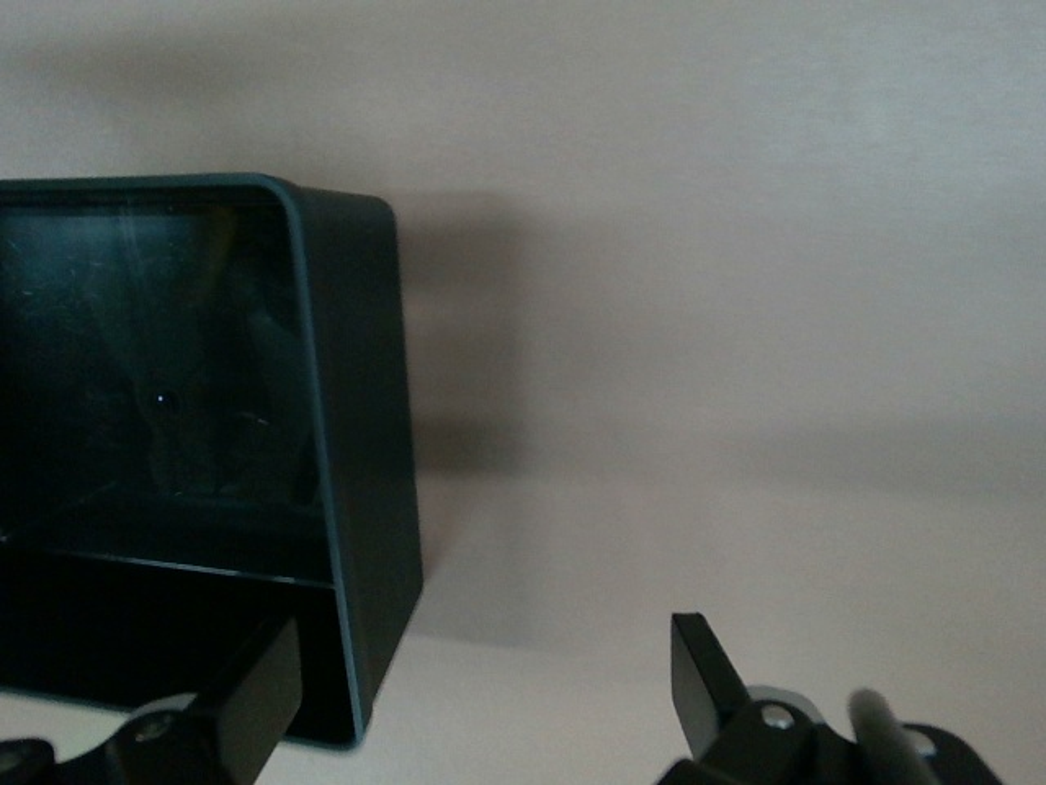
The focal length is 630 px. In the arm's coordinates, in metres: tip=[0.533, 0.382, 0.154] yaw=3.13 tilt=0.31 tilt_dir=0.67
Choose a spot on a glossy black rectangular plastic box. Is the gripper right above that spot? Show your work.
Glossy black rectangular plastic box: at (208, 458)
Spot straight below the gripper: (580, 417)
Error right in the image: about -0.212 m
Error up in the image: about -0.035 m
Image right, in the arm's axes = (cos(yaw), sin(yaw)) = (cos(3.13), sin(3.13)) = (-1.000, 0.012)
Image up, in the arm's axes = (-sin(yaw), cos(yaw)) = (-0.012, -1.000)
Move = error right * image right + error up * image up = -0.212 * (-1.000, 0.012) + (-0.035) * (-0.012, -1.000) = (0.212, 0.032) m
Goal = tip + move = (0.533, 0.382) + (0.212, 0.032) = (0.745, 0.414) m
Length of the move = sqrt(0.212^2 + 0.032^2) = 0.214 m
Lined up (within 0.02 m)? 0.214 >= 0.02, so no
